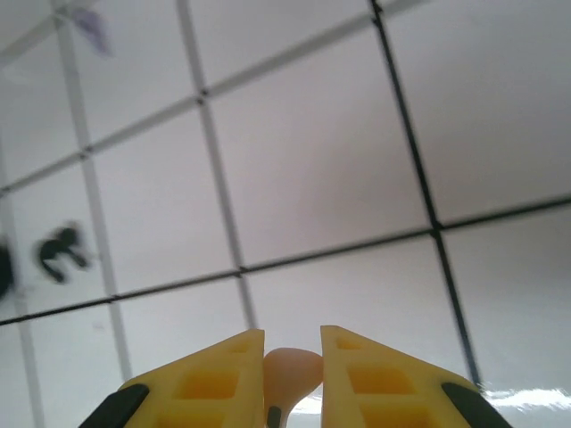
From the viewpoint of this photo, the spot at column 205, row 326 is 19.8 cm away.
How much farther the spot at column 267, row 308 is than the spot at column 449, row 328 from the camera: 3.5 cm.
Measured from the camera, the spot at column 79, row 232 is 23.9 cm away.
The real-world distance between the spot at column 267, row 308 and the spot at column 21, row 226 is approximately 21.3 cm.
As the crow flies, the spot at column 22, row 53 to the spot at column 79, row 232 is 14.8 cm.
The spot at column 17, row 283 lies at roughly 26.8 cm from the camera.
